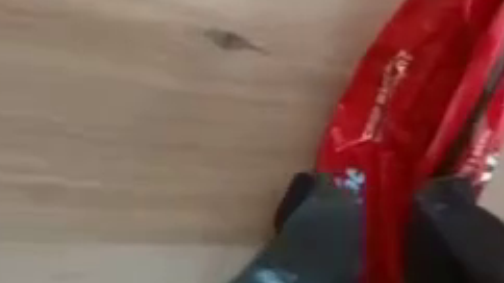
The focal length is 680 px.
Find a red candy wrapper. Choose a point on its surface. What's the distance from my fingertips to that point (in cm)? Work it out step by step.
Where the fingertips would meet: at (395, 210), depth: about 10.9 cm
Red candy wrapper: at (423, 111), depth: about 11.1 cm
Forward = object depth - fingertip depth = 11.1 - 10.9 = 0.2 cm
Right of the fingertips: about 0.5 cm
Down from the fingertips: about -1.6 cm
Total distance = sqrt(forward^2 + right^2 + down^2) = sqrt(0.2^2 + 0.5^2 + (-1.6)^2) = 1.7 cm
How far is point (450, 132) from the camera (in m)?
0.111
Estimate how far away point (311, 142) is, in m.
0.114
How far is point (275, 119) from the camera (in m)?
0.111
